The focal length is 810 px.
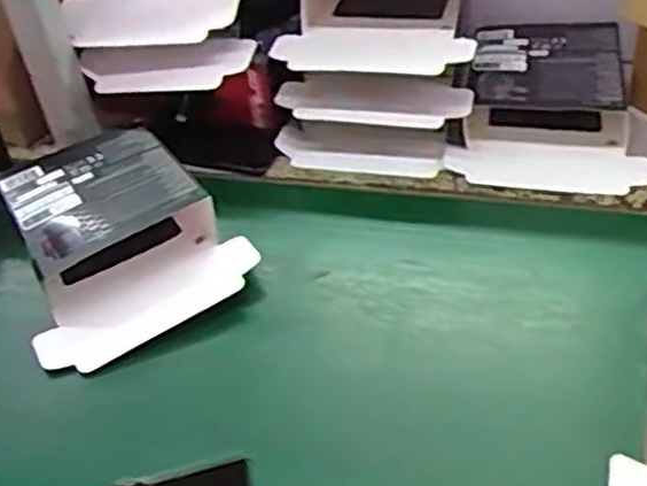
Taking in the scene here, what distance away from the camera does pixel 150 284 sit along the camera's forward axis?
0.714 meters

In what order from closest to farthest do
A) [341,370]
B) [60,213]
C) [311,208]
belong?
[341,370] < [60,213] < [311,208]

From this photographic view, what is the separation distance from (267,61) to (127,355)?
13.72 inches

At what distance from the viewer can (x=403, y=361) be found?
2.165ft

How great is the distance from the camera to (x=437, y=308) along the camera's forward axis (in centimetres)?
69.2

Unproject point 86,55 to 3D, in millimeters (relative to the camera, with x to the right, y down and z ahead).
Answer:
(-243, -192, 832)

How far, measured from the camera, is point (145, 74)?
0.834m

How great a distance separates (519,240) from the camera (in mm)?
756

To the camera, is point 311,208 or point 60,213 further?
point 311,208

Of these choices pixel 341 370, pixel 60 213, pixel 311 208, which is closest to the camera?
pixel 341 370

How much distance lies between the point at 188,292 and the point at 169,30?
0.274 m

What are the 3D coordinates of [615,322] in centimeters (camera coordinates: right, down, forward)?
(24.4, 6.6, 67.4)

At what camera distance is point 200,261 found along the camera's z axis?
0.726 meters

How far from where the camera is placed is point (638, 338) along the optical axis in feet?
2.141

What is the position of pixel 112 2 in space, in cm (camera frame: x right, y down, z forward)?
(-21.2, -24.1, 81.5)

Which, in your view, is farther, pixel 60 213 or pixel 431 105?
pixel 431 105

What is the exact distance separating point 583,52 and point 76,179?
546 mm

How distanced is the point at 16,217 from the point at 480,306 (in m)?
0.419

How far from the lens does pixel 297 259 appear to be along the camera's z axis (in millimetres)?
738

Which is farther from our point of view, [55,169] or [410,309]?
[55,169]

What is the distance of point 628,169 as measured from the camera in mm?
812

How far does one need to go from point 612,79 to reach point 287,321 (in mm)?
437

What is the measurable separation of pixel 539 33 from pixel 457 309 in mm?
397
